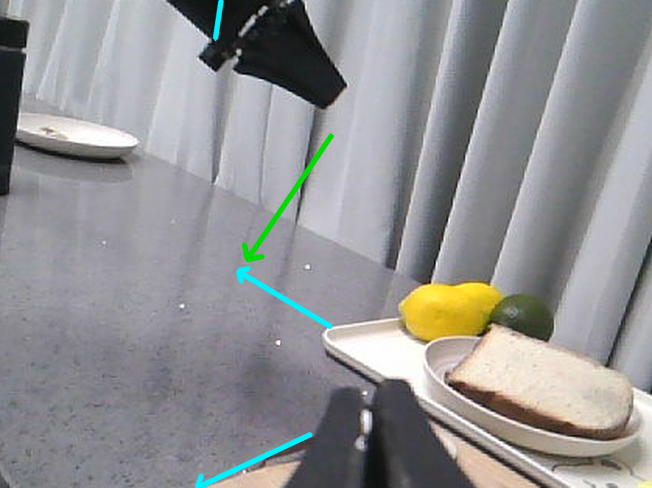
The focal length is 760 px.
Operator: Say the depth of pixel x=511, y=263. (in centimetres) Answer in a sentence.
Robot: The depth is 93.4 centimeters.
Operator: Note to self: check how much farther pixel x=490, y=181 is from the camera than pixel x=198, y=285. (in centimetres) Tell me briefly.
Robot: About 16.9 centimeters further away.
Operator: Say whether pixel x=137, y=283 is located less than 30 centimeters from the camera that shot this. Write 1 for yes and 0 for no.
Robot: 0
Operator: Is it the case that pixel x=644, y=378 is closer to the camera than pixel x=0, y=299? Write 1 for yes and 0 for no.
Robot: 0
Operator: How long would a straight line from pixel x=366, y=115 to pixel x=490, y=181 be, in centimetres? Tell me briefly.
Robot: Around 21.7 centimeters.
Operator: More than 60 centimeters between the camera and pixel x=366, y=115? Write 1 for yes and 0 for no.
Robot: 1
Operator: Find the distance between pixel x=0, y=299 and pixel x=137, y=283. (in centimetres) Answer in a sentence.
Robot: I get 14.1 centimeters.
